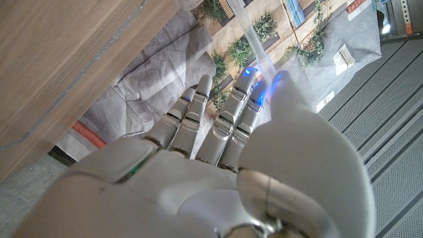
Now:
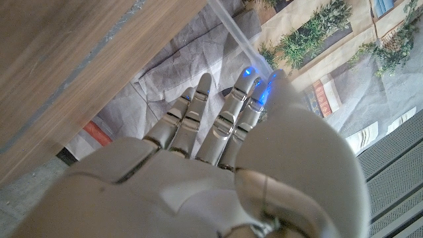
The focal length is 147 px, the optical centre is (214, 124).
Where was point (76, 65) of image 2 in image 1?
[76, 76]
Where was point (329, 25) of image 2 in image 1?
[263, 34]
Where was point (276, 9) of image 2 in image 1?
[222, 24]
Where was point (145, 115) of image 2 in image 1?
[126, 112]
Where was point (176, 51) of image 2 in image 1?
[147, 59]
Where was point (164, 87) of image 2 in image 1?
[139, 88]
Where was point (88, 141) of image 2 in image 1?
[77, 138]
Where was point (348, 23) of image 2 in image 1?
[276, 32]
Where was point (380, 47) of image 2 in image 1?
[301, 48]
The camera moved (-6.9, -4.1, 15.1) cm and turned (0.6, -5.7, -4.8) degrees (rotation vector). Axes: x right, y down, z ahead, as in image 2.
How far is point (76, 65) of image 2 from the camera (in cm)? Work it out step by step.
Same point in image 1: (76, 76)
Lens distortion: small, but non-square pixels can throw off triangulation
Depth ≈ 22.3 cm
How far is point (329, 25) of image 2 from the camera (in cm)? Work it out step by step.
Same point in image 1: (263, 34)
Lens distortion: small, but non-square pixels can throw off triangulation
Depth ≈ 49.7 cm
